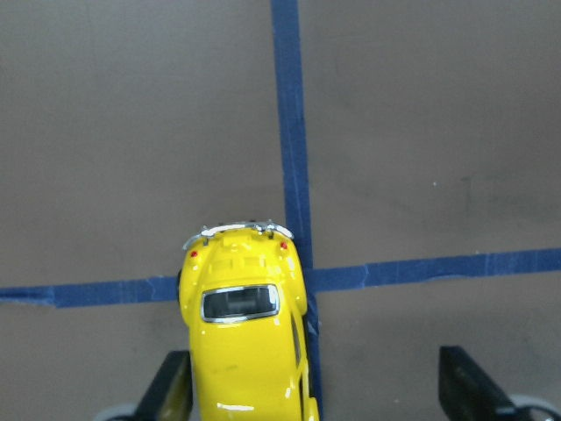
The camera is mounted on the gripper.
The surface at (222, 89) appears at a camera distance of six inches.
The distance between the lens and the surface at (247, 69) is six inches.
The real-world distance between the surface at (36, 107) and the surface at (247, 69) is approximately three inches.
The depth of the surface at (36, 107) is six inches.
Taking depth into account, the surface at (12, 77) and the surface at (468, 85) are seven inches apart.
